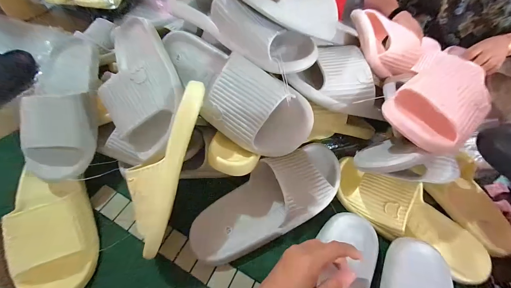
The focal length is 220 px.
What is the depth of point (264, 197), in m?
0.323
